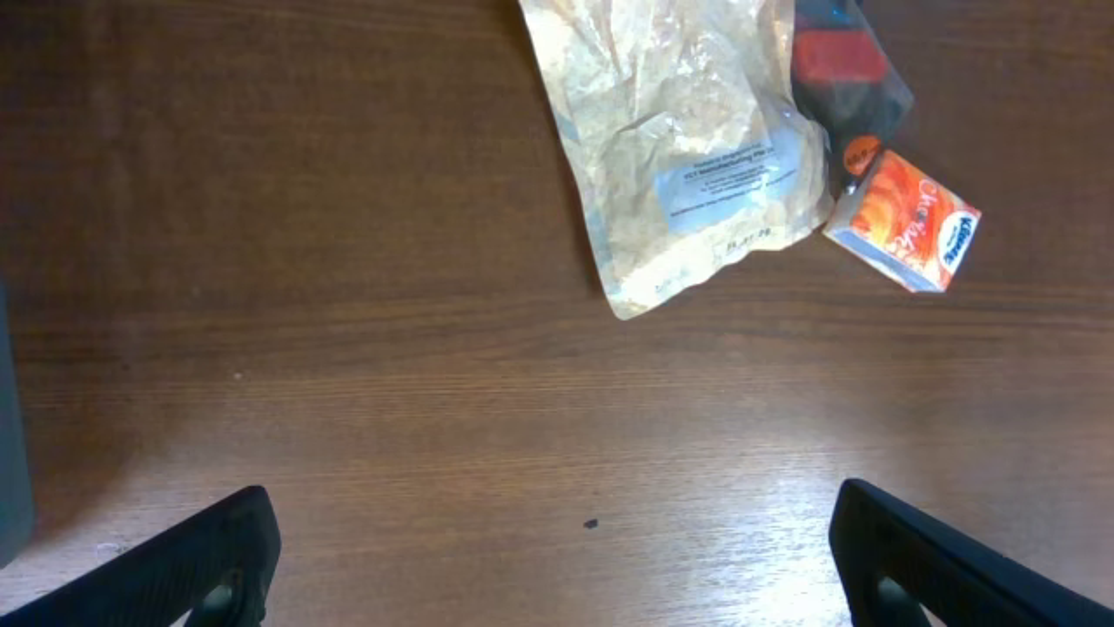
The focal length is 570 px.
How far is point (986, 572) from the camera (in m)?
0.06
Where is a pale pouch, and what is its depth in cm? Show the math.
Position in the image: (693, 148)
Endpoints: (570, 160), (791, 96)
Size in the image = sqrt((791 - 570)^2 + (160 - 96)^2) = 230 px
Physical size: about 12.5 cm
Depth = focal length * physical size / size in the image = 570 * 12.5 / 230 = 31.0 cm
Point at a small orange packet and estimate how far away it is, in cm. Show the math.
Position in the image: (902, 223)
Endpoints: (878, 267), (934, 181)
Size in the image = sqrt((934 - 878)^2 + (267 - 181)^2) = 103 px
Physical size: about 5.5 cm
Depth = focal length * physical size / size in the image = 570 * 5.5 / 103 = 30.4 cm
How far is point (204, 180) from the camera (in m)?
0.28
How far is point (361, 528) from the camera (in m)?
0.30
